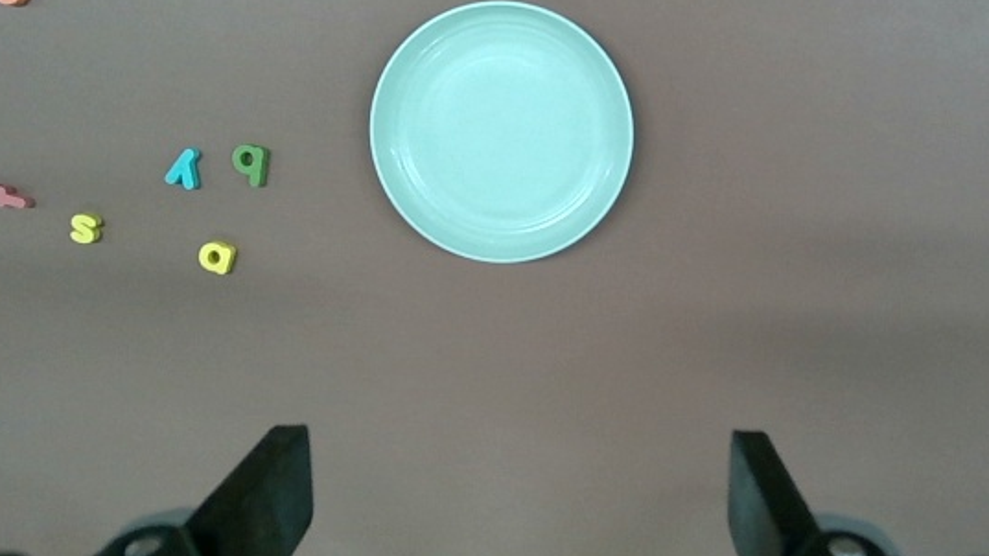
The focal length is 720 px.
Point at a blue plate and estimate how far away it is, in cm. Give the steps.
Pixel: (501, 124)
Opposite edges: (371, 132), (632, 132)
Size in pixels = 632 - 371 = 261 px
Actual size ~ 19.8 cm
Distance = focal length * actual size / size in pixels = 720 * 19.8 / 261 = 54.6 cm
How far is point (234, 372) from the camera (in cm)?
60.9
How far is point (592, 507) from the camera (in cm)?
62.3
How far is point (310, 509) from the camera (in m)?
0.154
